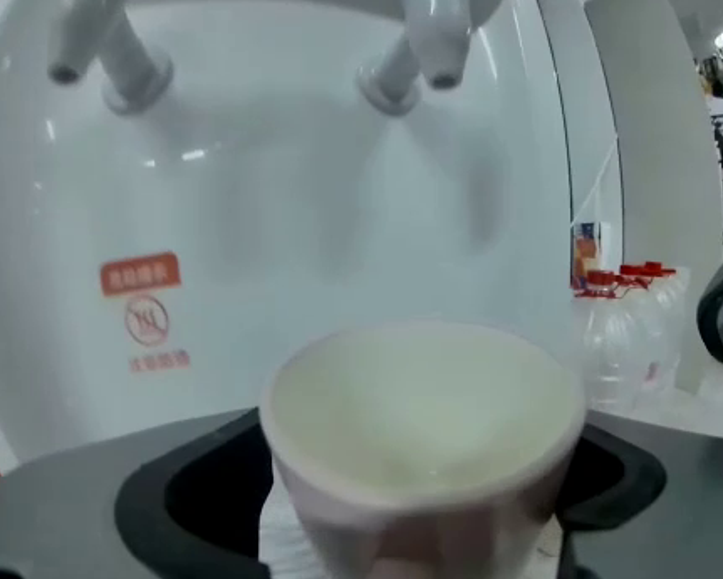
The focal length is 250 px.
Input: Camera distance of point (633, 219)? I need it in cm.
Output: The camera is 65.4 cm from point (633, 219).
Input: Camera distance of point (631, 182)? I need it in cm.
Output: The camera is 63.2 cm from point (631, 182).
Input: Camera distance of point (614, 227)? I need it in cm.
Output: The camera is 73.4 cm from point (614, 227).
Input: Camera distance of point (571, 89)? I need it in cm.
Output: The camera is 77.3 cm from point (571, 89).
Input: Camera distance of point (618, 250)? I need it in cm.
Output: The camera is 71.1 cm from point (618, 250).
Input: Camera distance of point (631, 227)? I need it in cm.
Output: The camera is 66.6 cm from point (631, 227).
